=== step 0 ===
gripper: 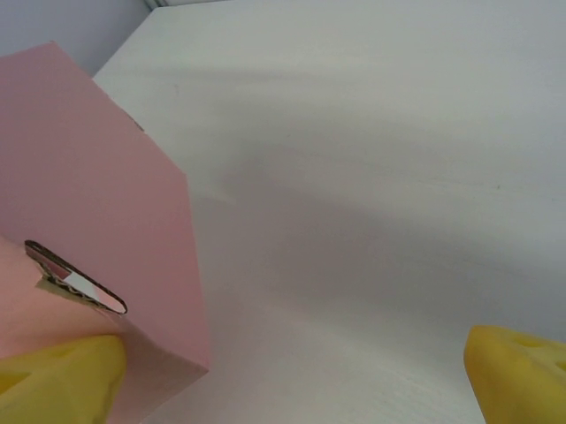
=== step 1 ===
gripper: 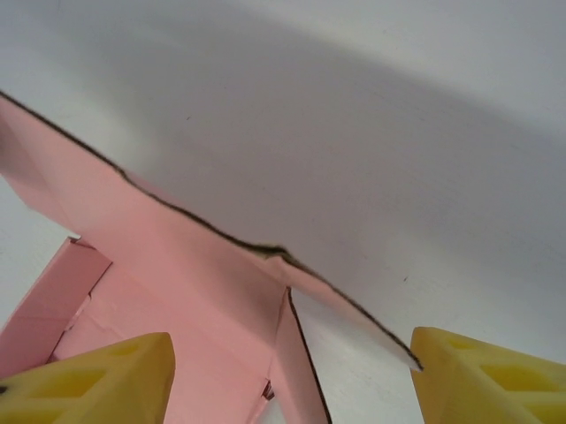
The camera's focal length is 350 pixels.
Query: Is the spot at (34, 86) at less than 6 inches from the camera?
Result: no
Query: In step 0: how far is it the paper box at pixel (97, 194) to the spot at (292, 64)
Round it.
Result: About 13 inches apart.
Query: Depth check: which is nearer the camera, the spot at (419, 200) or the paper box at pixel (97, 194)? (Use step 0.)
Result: The paper box at pixel (97, 194) sits closer.
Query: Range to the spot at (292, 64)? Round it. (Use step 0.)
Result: It's 16 inches away.
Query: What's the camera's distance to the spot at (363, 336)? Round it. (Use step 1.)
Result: It's about 8 inches away.
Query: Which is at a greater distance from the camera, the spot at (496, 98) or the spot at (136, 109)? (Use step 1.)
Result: The spot at (136, 109), it's more distant.
